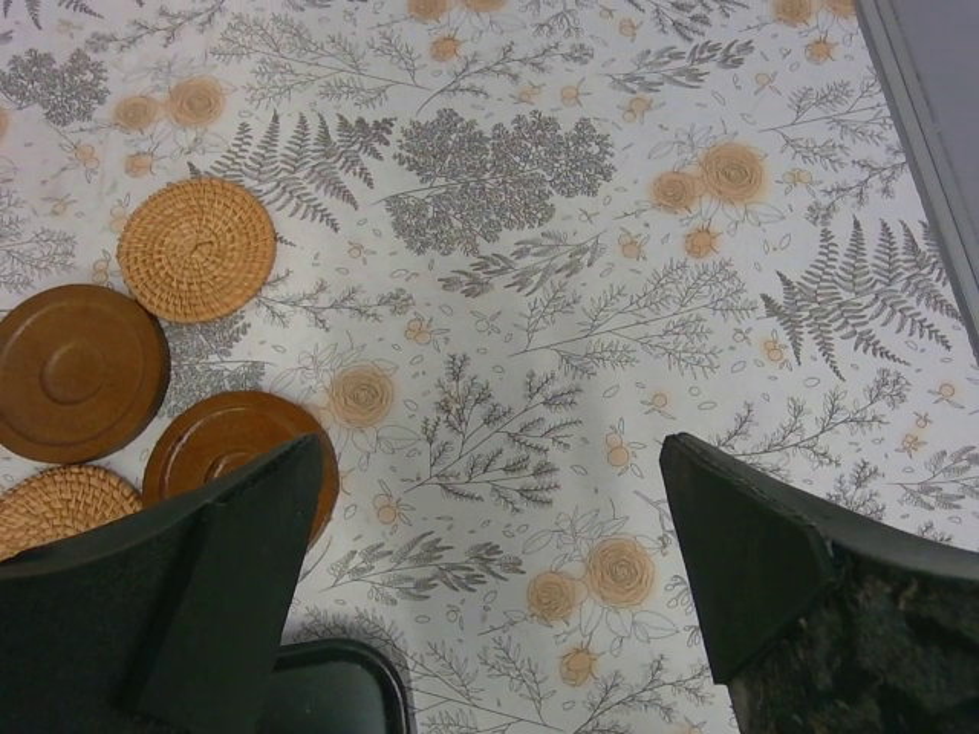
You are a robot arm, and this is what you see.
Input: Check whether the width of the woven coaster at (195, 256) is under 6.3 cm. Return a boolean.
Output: False
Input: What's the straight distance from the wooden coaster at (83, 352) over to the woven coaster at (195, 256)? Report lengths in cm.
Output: 8.7 cm.
